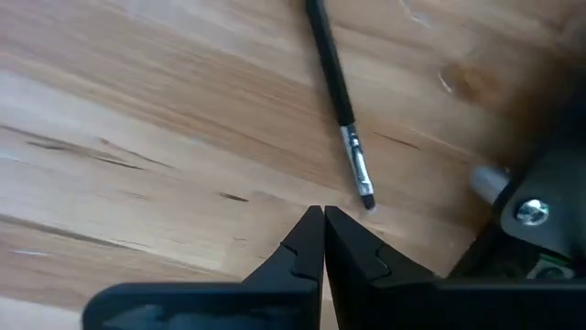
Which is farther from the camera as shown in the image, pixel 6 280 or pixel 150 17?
pixel 6 280

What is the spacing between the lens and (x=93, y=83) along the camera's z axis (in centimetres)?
9.8

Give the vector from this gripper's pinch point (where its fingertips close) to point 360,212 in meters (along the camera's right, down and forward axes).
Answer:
(0.015, 0.001, 0.016)

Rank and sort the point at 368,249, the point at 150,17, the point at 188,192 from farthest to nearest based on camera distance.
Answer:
the point at 188,192 → the point at 150,17 → the point at 368,249

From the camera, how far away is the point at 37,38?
0.09 meters

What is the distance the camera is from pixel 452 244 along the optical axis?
0.14 meters

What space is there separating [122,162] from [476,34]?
5.28 inches

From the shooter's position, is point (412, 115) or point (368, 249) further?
point (412, 115)

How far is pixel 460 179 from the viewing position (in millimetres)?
123

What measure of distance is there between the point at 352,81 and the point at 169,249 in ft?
0.33

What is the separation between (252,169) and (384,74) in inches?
2.33

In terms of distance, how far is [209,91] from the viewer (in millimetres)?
102

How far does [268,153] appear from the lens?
11.2 cm

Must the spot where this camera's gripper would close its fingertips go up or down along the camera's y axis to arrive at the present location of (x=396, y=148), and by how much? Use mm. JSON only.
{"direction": "up", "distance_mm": 25}

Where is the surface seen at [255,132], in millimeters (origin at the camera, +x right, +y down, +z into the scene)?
(-16, -12, 109)

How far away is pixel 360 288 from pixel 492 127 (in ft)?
0.30

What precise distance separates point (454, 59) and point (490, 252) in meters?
0.08

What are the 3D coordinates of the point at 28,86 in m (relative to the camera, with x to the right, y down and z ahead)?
(-0.089, -0.026, 0.097)

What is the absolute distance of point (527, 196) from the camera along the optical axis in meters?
0.10

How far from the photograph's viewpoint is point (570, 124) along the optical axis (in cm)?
9.4

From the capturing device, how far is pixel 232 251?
0.13 m

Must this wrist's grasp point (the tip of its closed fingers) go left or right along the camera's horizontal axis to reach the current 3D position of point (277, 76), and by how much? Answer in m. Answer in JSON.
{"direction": "left", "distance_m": 0.018}

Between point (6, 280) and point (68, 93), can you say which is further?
point (6, 280)

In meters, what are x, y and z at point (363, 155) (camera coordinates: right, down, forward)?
(0.024, -0.004, 0.113)

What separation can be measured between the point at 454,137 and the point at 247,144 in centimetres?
8.0

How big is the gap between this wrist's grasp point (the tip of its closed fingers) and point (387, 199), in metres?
0.03

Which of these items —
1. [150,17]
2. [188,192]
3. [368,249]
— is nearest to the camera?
[368,249]
